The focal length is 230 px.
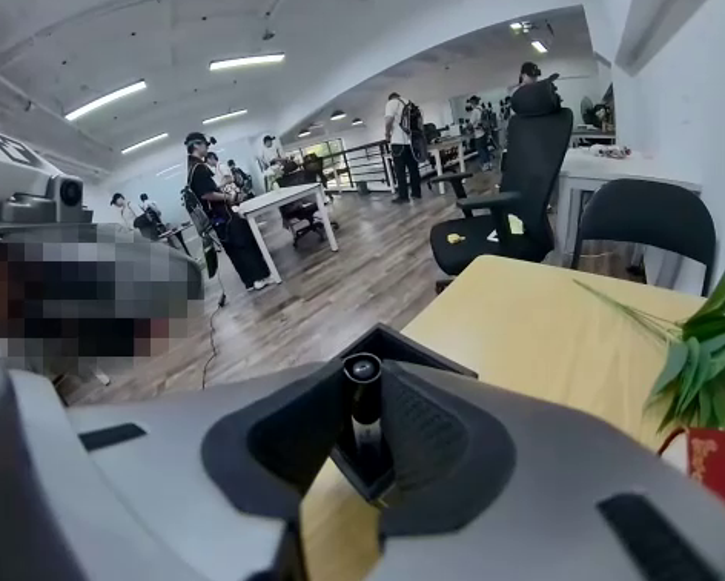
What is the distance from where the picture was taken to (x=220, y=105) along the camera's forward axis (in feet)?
13.960

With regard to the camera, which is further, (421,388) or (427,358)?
(427,358)

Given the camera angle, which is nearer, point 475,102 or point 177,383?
point 177,383

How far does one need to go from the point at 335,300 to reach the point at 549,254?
4.814 feet

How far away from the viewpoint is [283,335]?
5.437 feet

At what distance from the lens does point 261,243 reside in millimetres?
2106

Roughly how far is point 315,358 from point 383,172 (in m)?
4.071

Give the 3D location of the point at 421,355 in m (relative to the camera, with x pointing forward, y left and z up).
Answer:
(0.164, -0.042, -0.047)

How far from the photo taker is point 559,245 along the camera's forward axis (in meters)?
0.863

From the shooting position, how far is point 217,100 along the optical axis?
13.654 feet

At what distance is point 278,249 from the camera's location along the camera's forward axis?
3146mm

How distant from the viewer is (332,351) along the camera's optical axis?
4.712 ft

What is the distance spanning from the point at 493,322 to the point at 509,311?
33 millimetres

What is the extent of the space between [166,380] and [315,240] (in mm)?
2300

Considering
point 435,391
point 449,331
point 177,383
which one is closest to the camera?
point 435,391

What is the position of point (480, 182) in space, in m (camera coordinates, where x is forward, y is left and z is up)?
(3.414, -2.014, 1.782)

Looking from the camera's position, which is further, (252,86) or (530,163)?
(252,86)

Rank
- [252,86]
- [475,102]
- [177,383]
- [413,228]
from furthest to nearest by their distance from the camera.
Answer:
[252,86], [475,102], [413,228], [177,383]

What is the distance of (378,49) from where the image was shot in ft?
8.073

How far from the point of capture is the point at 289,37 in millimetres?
2856

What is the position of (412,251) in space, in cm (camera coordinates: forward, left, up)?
(218.7, -48.2, 37.0)

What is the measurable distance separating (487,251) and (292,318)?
1446 mm

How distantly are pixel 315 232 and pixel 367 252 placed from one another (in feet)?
4.223
